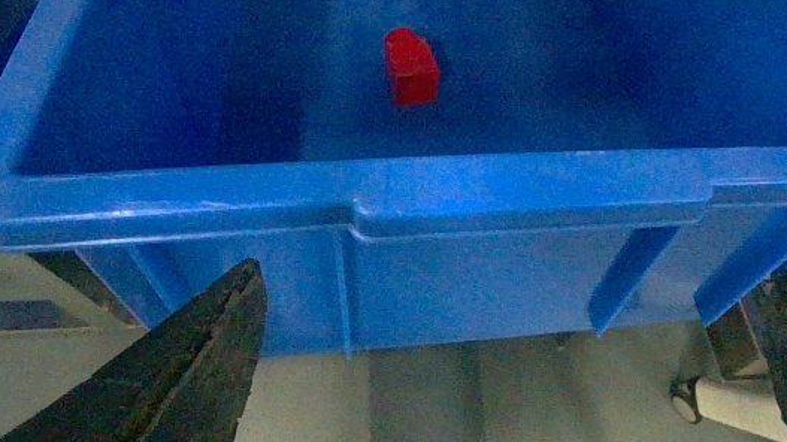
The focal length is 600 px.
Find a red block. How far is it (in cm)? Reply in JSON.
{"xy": [409, 58], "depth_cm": 43.0}
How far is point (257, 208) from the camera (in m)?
0.179
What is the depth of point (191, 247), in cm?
20.8
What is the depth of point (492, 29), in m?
0.518
